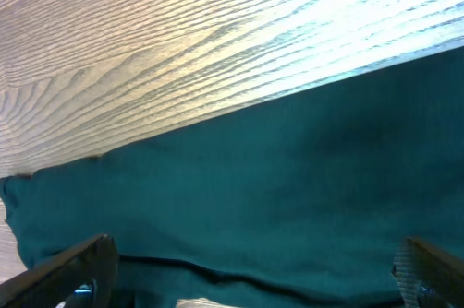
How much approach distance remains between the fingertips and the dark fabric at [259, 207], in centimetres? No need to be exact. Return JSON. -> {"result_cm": 15}
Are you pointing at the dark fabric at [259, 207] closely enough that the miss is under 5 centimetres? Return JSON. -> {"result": false}
